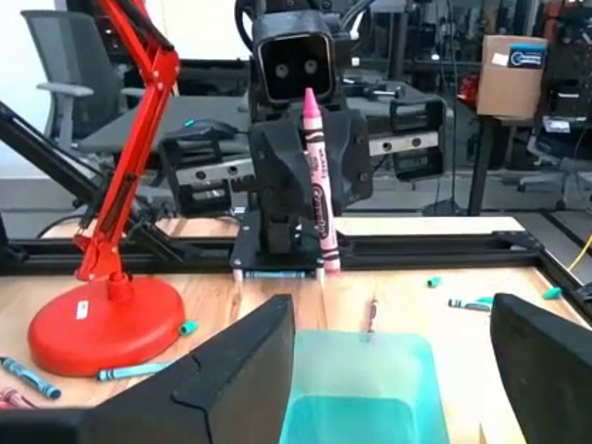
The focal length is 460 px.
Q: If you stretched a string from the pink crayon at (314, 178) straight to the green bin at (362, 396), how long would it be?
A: ~25.8 centimetres
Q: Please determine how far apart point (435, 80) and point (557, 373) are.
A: Around 366.9 centimetres.
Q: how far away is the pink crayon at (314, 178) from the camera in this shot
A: It's roughly 23.4 centimetres from the lens.
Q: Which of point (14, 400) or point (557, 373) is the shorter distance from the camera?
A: point (557, 373)
